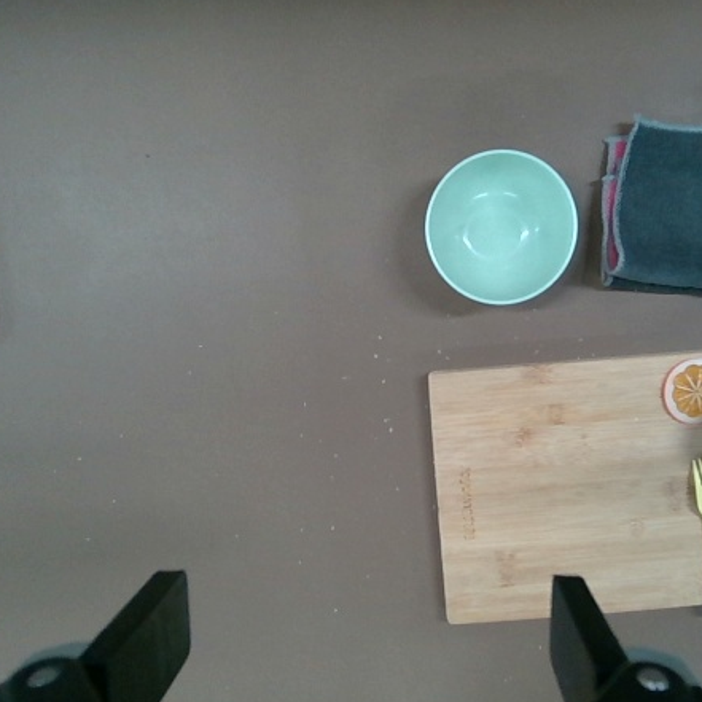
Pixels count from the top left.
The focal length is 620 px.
the cutting board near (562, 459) horizontal side vs hand	Right
the cutting board forward distance from tips along the gripper's axis	376 mm
